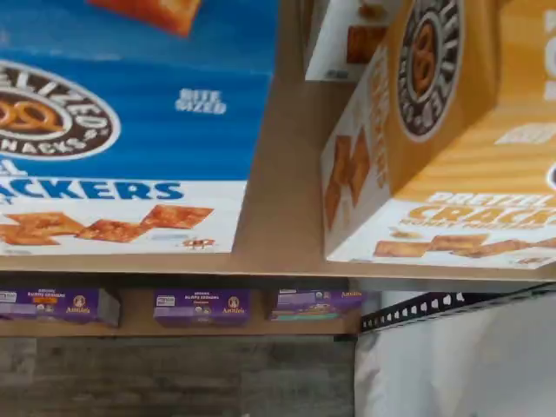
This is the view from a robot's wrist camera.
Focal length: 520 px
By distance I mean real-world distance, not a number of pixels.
Pixel (345, 282) from pixel (366, 401), distance?
=> Just about 67.8 centimeters.
farther from camera: pixel (345, 282) than pixel (263, 344)? Return a boolean.
=> False
Is pixel (366, 401) farther from the camera than pixel (380, 19), or is it the other way around?
=> I think pixel (366, 401).
Please determine how far apart pixel (263, 344) and pixel (10, 373) are.
=> Best guess: 46.5 centimeters.
